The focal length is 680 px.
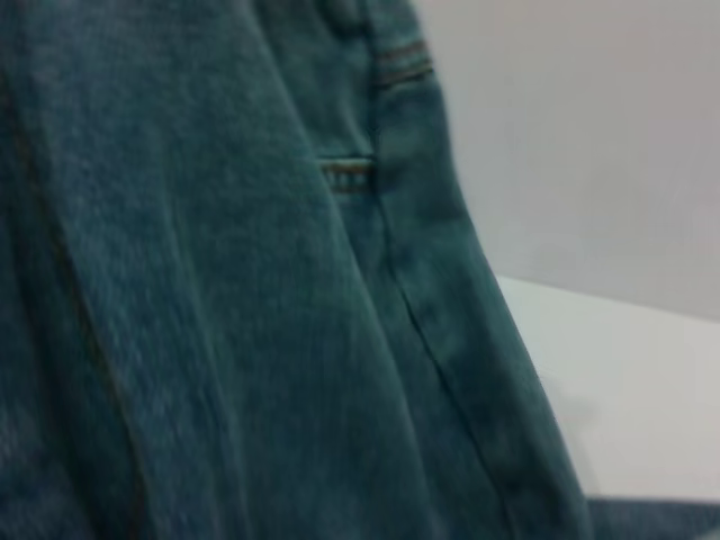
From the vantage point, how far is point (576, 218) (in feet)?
1.332

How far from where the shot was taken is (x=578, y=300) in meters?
0.422

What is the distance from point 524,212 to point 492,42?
0.342 feet

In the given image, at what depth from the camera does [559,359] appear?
0.369m

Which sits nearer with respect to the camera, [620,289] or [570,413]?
[570,413]

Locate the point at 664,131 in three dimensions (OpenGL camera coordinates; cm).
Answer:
(15.1, 7.2, -35.1)

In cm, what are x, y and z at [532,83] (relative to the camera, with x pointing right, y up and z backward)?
(9.2, 10.6, -38.5)

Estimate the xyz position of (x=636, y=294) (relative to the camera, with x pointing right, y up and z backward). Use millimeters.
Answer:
(157, -13, -404)

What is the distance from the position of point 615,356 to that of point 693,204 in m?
0.089

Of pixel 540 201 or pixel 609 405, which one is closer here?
pixel 609 405

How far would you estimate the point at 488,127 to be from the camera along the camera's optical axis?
0.416 m

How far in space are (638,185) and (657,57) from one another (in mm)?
68

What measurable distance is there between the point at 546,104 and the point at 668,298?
5.17 inches

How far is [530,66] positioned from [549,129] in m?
0.037

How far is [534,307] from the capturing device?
420mm

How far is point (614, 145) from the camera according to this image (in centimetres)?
37.1

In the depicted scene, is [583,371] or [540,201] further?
[540,201]

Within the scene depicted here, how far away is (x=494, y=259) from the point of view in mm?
459

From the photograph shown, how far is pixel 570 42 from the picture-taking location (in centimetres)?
36.1

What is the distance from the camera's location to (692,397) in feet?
1.076

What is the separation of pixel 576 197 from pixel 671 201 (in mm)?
52
